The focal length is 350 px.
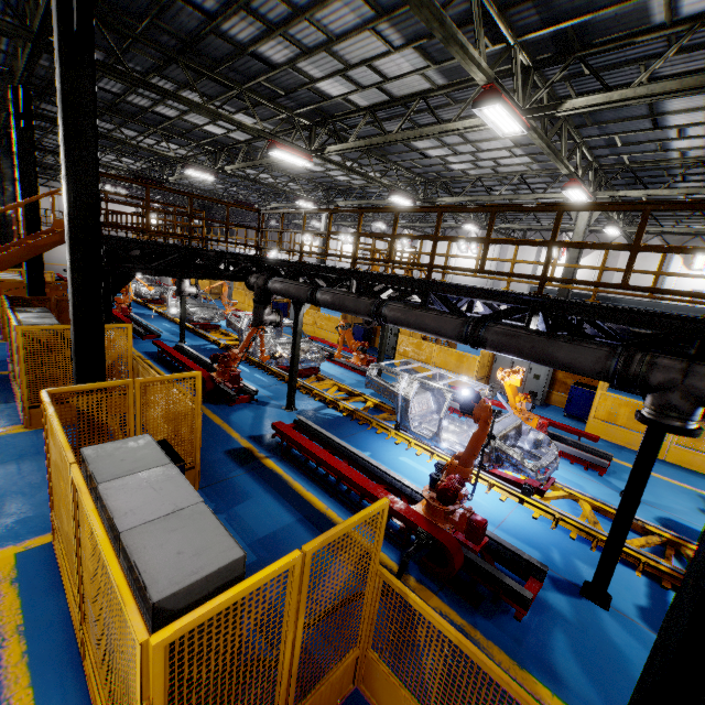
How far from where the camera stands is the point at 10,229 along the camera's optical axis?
53.0 ft

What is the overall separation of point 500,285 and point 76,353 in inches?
1223

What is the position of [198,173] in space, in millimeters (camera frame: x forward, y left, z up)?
(17203, 7499, 8736)

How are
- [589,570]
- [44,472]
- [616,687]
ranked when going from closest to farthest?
[616,687], [589,570], [44,472]

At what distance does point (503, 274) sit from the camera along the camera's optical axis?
572cm

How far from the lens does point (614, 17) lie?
20.7 ft

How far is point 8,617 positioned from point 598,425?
13.9 meters

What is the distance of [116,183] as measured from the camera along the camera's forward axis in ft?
89.8

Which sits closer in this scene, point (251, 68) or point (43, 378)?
point (43, 378)

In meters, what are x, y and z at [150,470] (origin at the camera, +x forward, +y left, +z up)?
(3.24, 1.86, -1.09)

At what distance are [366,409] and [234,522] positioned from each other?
5543mm

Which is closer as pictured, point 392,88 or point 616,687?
point 616,687

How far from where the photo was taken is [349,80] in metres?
9.59

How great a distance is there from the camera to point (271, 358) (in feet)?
39.4

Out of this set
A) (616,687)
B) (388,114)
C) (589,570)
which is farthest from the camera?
(388,114)

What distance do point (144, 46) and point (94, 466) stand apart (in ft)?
37.8

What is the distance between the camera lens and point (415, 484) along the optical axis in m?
7.46

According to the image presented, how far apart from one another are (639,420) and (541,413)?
9327 mm

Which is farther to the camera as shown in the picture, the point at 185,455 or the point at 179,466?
the point at 185,455

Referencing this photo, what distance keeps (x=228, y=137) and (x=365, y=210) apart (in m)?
12.0

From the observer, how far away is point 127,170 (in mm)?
21531

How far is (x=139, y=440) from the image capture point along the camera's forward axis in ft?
12.2

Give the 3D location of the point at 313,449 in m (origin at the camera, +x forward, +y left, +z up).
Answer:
(7.08, 0.79, -1.96)
